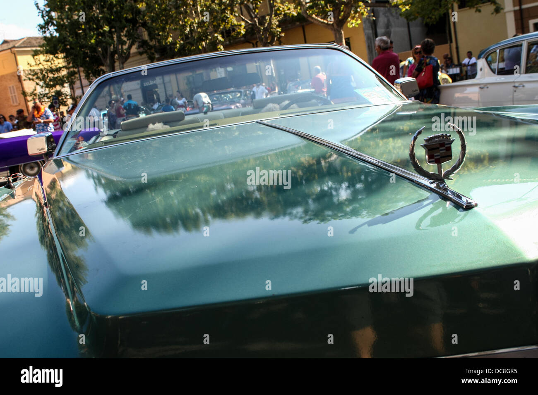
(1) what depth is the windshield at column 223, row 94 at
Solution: The scene depth at the windshield at column 223, row 94 is 3.36 meters.
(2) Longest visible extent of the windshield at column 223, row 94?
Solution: At its longest, the windshield at column 223, row 94 measures roughly 1.40 meters.
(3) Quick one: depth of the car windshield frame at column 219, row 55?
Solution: The distance between the lens and the car windshield frame at column 219, row 55 is 3.42 meters.
